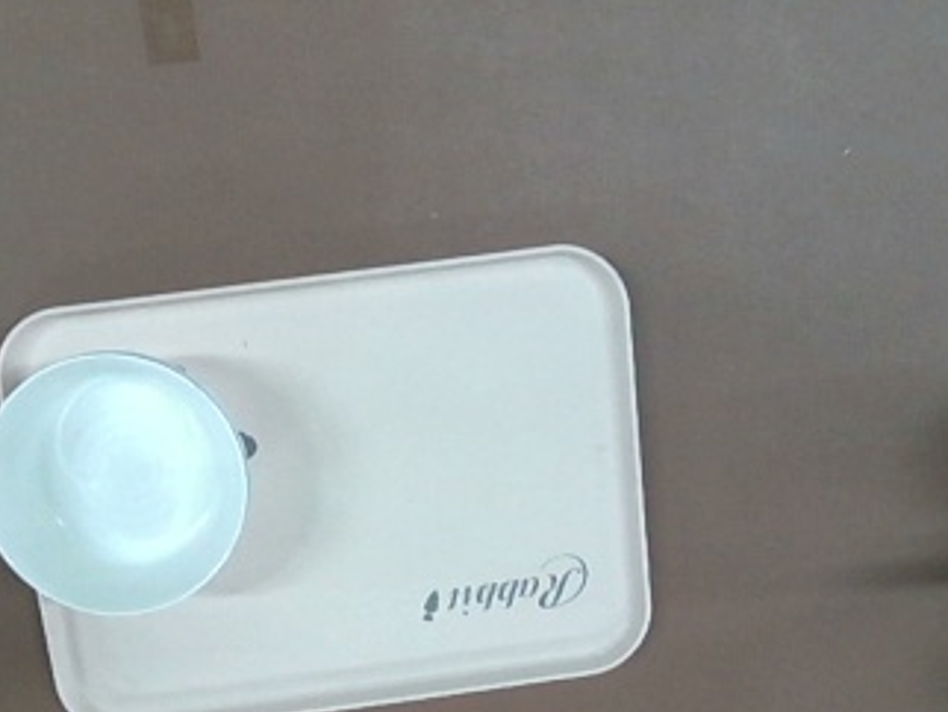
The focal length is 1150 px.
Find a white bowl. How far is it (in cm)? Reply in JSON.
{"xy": [113, 463], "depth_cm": 54.7}
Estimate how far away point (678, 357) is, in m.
0.572
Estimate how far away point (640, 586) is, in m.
0.594
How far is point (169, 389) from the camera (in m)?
0.525
